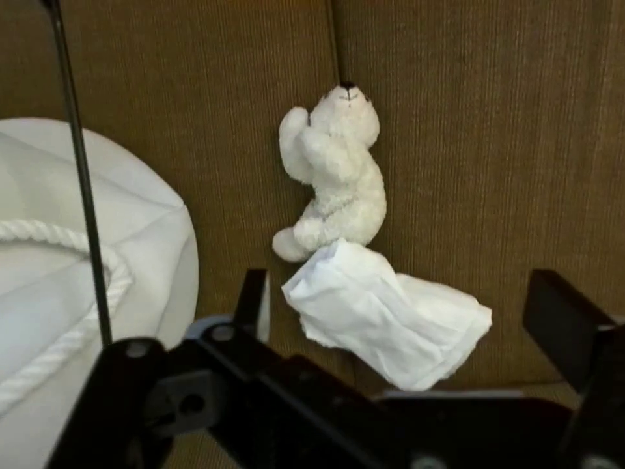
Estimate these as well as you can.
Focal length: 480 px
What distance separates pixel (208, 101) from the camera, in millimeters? 515
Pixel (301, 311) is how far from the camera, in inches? 20.2
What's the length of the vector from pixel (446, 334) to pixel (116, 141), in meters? 0.421
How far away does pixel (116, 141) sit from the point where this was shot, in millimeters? 546
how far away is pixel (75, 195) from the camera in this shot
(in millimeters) 414
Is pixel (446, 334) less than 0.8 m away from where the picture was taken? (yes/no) yes
